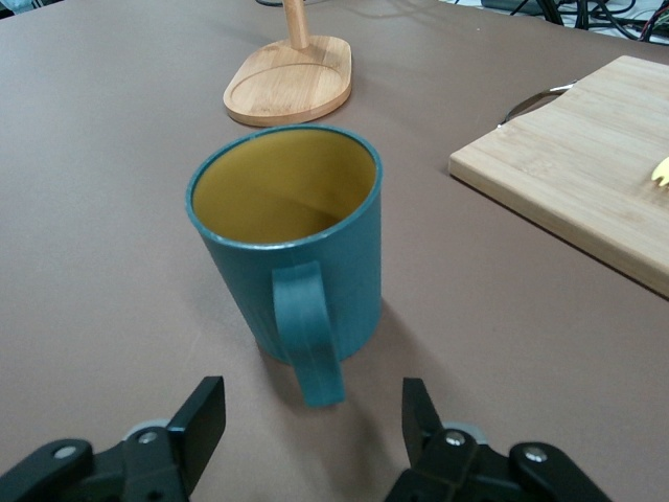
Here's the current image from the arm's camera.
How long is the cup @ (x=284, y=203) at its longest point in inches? 4.6 in
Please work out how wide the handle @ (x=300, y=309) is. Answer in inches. 0.7 in
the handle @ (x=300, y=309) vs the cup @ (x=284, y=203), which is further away the cup
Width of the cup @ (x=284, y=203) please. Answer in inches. 2.8 in
